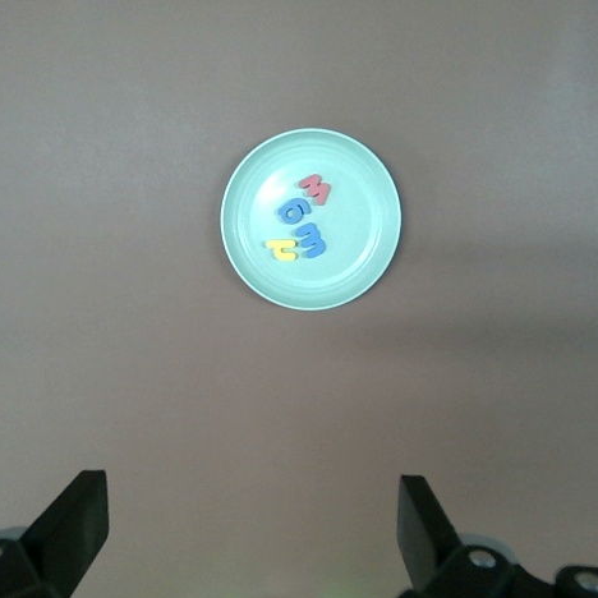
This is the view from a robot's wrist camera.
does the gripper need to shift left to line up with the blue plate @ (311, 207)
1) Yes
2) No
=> 2) No
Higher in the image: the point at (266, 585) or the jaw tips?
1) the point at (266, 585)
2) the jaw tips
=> 2) the jaw tips
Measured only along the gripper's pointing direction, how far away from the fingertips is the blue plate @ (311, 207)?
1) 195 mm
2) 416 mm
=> 2) 416 mm
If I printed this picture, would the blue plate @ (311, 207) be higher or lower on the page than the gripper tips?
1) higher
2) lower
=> 1) higher
